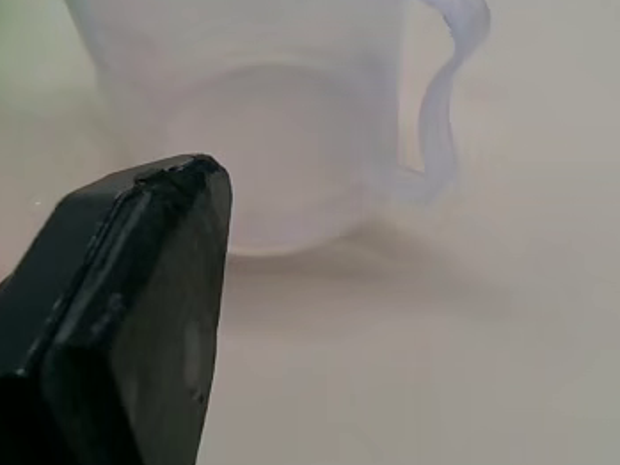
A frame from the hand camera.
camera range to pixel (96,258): 6.5 centimetres
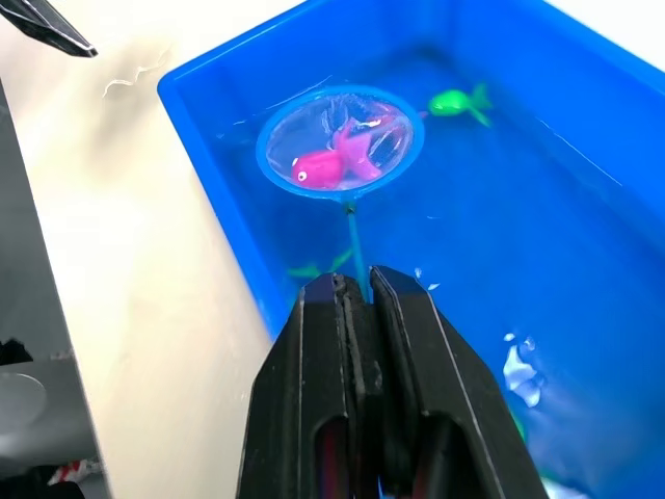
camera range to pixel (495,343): 18.7 centimetres
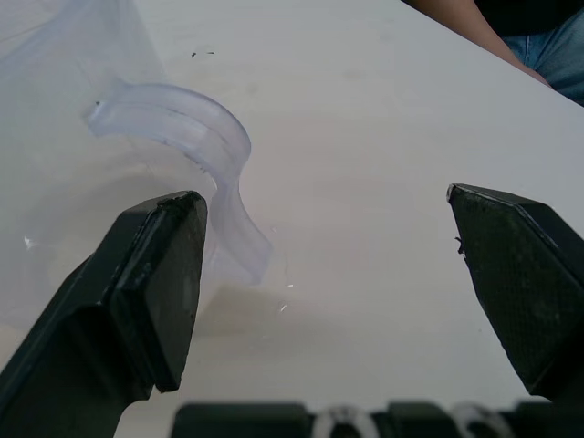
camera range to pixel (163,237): 6.7 centimetres
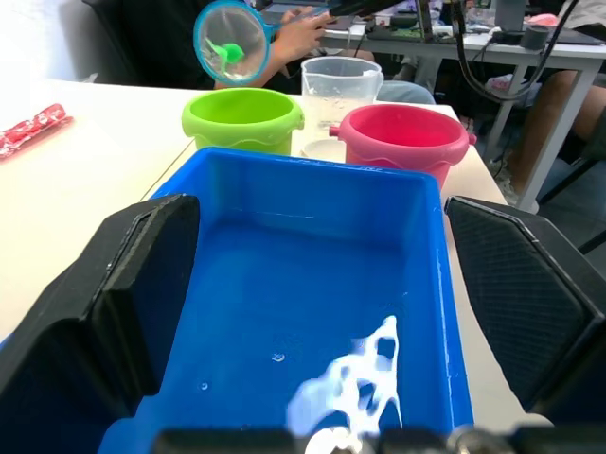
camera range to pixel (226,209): 32.8 centimetres
